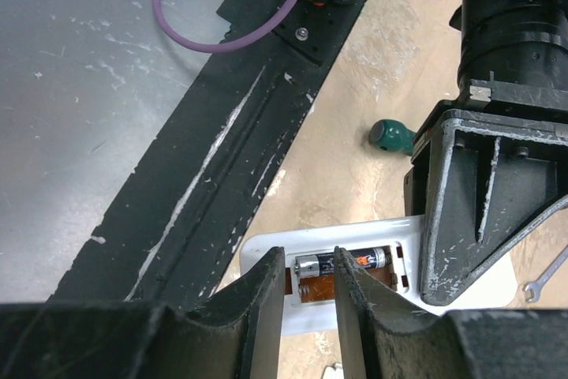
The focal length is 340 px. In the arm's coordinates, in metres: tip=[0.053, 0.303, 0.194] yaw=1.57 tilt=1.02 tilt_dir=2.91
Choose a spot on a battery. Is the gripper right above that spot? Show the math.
Battery: pixel (313, 266)
Where the gripper would land: (301, 254)
Offset right in the image: about 0.006 m
Offset up in the image: about -0.006 m
Image right, in the arm's axes = (cos(yaw), sin(yaw)) = (cos(1.57), sin(1.57)) = (0.001, 1.000)
Image up, in the arm's axes = (-sin(yaw), cos(yaw)) = (-1.000, 0.001)
Move = offset right * image right + offset up * image up = 0.006 * (0.001, 1.000) + (-0.006) * (-1.000, 0.001) = (0.006, 0.006) m
Target = tip + move = (0.053, 0.303) + (0.006, 0.006) = (0.059, 0.309) m
Length of the move = sqrt(0.006^2 + 0.006^2) = 0.008 m
Lined up (within 0.02 m)? 0.008 < 0.02, so yes
